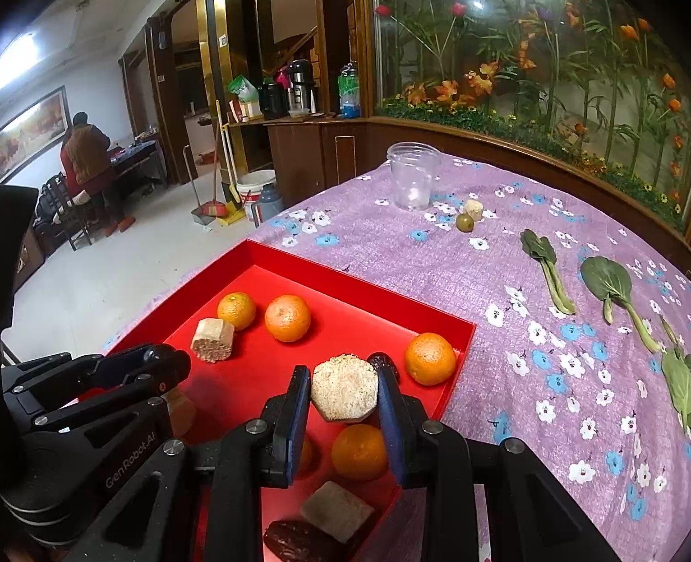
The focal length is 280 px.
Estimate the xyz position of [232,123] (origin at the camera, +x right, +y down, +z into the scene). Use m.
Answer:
(-0.771, -1.116, 1.595)

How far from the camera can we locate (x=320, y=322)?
0.226m

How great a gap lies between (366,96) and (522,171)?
2.737 feet

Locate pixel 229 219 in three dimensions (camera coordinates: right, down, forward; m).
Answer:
(-0.891, -0.486, 1.974)

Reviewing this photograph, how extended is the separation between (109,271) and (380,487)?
2.524 metres

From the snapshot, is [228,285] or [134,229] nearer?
[228,285]

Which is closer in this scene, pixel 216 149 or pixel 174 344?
pixel 174 344

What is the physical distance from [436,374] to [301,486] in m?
0.109

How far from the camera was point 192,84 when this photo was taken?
3130mm

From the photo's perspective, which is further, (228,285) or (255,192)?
(255,192)

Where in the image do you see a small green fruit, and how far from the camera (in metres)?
(465, 223), 0.327 metres

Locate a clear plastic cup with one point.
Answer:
(413, 175)

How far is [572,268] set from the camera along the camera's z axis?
27.6 centimetres

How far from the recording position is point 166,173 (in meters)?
2.975

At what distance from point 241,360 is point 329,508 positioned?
0.132 metres

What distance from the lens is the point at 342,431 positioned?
13.7cm

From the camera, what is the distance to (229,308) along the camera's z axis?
0.679 ft

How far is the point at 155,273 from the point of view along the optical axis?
62.03 inches

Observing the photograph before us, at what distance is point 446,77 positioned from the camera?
3.142ft
